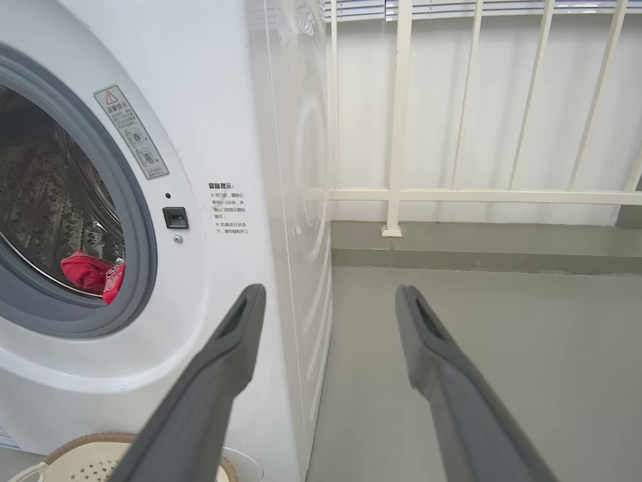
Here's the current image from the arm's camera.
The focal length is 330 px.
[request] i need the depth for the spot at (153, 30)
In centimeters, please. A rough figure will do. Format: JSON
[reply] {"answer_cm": 25}
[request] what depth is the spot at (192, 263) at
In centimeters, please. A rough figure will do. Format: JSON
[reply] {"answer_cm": 35}
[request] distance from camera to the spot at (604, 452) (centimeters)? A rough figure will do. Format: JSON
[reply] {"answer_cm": 55}
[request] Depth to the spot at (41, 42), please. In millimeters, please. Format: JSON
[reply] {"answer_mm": 277}
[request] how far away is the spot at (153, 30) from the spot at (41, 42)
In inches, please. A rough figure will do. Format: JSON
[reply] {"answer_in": 5}
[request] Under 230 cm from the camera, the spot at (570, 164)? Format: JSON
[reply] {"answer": true}
